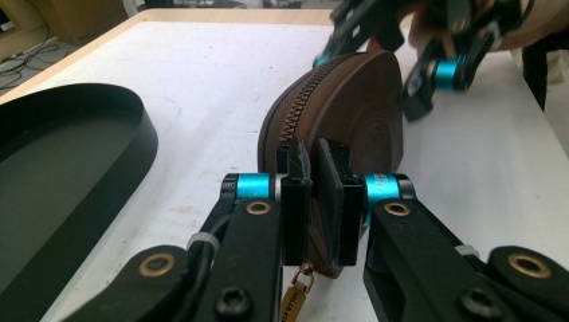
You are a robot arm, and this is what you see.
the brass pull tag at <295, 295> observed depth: 126 mm.
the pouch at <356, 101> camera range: 118 mm.
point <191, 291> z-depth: 55 mm.
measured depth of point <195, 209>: 192 mm.
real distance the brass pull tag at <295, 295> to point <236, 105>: 191 mm.
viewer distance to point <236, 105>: 273 mm.
